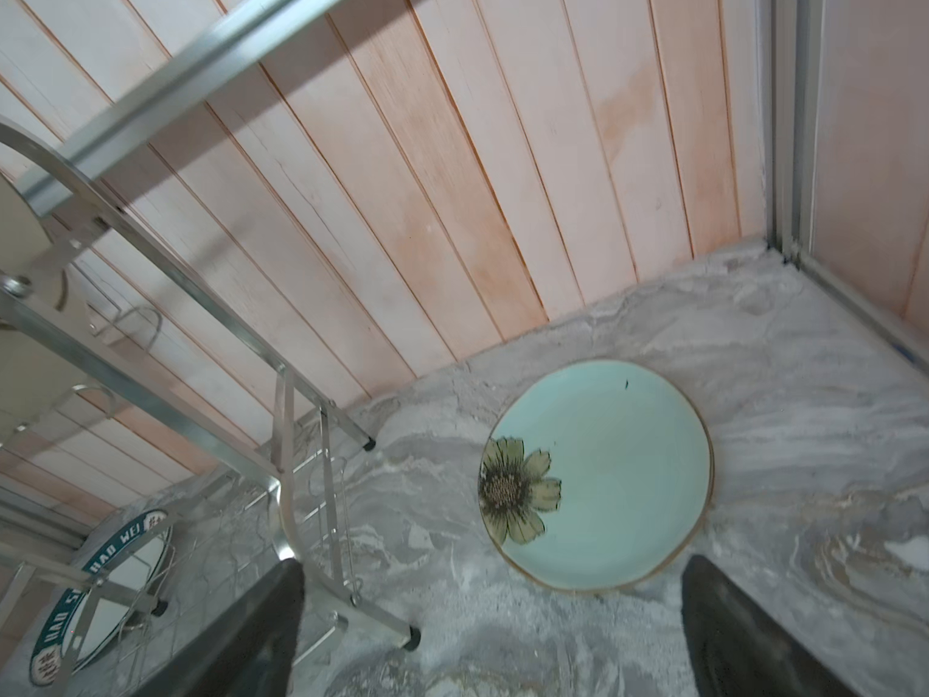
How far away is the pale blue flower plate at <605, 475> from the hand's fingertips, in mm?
282 mm.
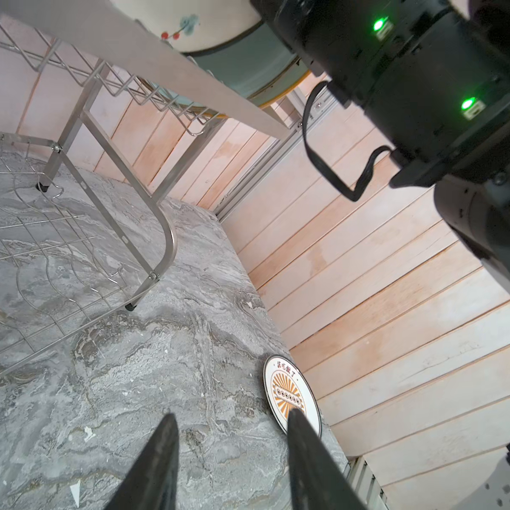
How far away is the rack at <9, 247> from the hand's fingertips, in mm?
393 mm.
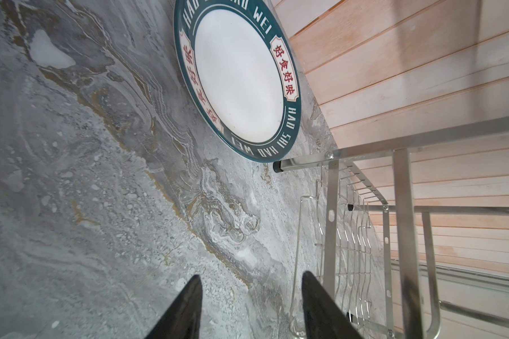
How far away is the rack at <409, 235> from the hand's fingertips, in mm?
134 mm.
